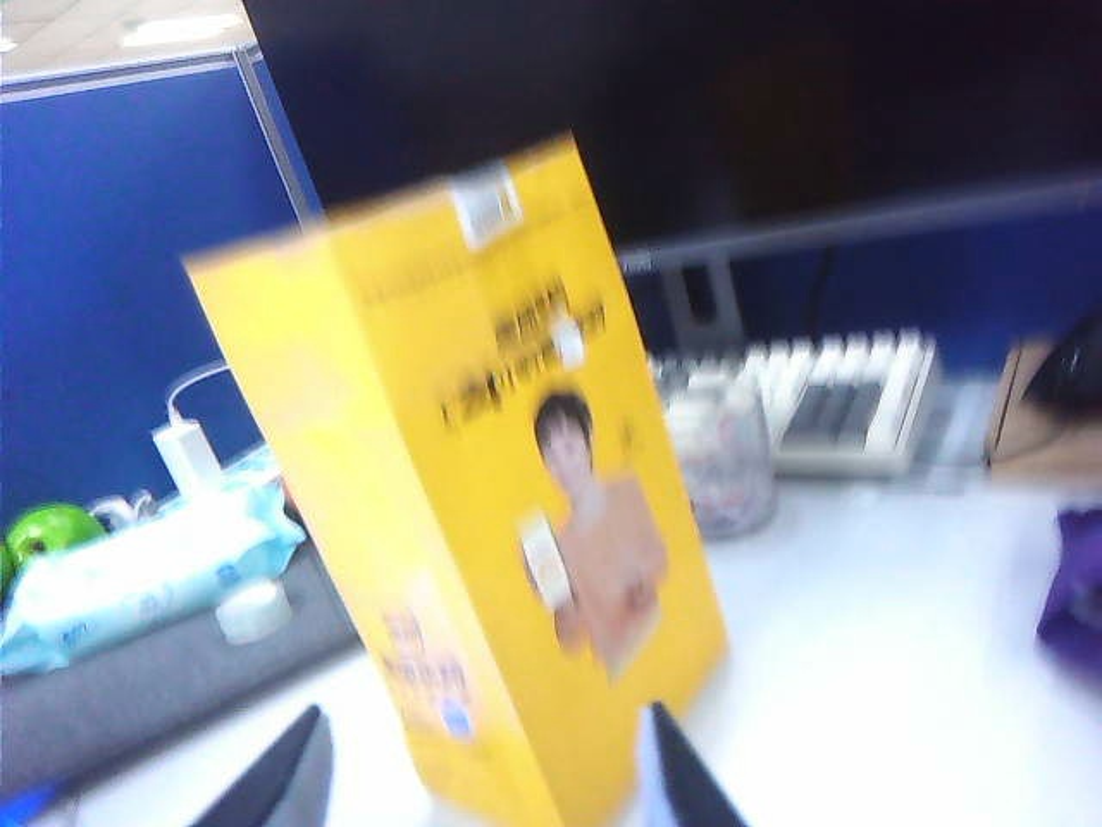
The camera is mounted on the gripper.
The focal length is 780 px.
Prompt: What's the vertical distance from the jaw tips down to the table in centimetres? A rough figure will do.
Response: 23 centimetres.

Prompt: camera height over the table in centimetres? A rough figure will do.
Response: 29 centimetres.

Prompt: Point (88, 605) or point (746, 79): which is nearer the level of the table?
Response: Point (88, 605).

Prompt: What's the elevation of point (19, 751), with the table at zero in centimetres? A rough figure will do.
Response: 0 centimetres.

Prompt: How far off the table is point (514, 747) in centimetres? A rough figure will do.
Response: 6 centimetres.

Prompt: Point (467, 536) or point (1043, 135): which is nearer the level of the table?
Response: Point (467, 536).

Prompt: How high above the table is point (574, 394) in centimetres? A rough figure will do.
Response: 18 centimetres.

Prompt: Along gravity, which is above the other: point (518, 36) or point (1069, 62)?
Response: Point (518, 36).

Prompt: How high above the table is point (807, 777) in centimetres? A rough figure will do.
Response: 0 centimetres.

